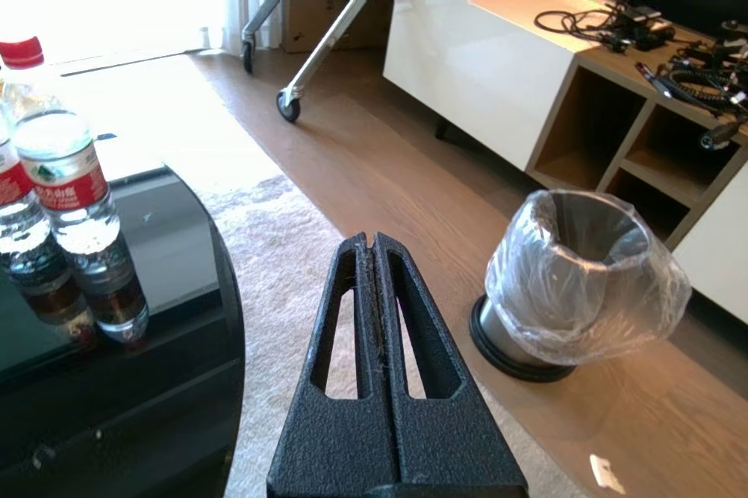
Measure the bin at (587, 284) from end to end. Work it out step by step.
Physical size ≈ 36.1 cm
Opposite edges: (535, 382), (630, 205)
Size in pixels = √((630 - 535)² + (382 - 205)²) = 201 px
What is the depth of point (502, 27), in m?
1.144
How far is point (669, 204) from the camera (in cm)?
113.1
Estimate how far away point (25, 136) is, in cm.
39.2
